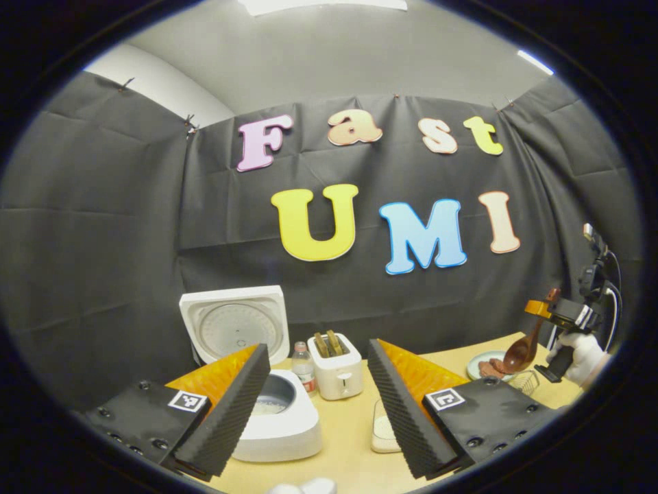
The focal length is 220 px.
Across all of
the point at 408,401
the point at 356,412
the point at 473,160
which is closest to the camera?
the point at 408,401

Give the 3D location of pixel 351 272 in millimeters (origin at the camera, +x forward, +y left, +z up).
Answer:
(877, -91, -115)

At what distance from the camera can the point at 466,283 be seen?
0.801 meters

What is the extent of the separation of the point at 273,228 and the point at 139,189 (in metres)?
0.695

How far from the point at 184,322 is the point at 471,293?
136.2 centimetres

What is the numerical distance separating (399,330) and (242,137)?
1334 mm

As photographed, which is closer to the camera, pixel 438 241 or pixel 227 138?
pixel 438 241

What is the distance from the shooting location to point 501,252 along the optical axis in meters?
0.770

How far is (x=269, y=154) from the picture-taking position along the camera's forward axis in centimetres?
96.1

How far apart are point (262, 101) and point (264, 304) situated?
3.013 m

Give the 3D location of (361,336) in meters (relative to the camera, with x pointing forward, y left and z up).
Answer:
(0.866, -0.145, -0.437)

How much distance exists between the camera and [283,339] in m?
0.523

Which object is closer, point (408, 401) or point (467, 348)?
point (408, 401)

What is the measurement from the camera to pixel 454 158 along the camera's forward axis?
0.824 metres

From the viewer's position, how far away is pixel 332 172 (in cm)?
91.0

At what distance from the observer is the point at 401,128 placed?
0.868 m

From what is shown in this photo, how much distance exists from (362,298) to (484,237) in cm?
62.9

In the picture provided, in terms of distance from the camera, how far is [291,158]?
0.945 metres

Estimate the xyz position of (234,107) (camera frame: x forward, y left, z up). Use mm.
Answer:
(2279, 1301, 2262)

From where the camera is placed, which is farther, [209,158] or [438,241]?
[209,158]

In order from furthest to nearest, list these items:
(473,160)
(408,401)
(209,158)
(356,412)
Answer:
1. (209,158)
2. (473,160)
3. (356,412)
4. (408,401)

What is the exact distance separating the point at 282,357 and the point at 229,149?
113.0cm

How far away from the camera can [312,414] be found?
1.008 feet
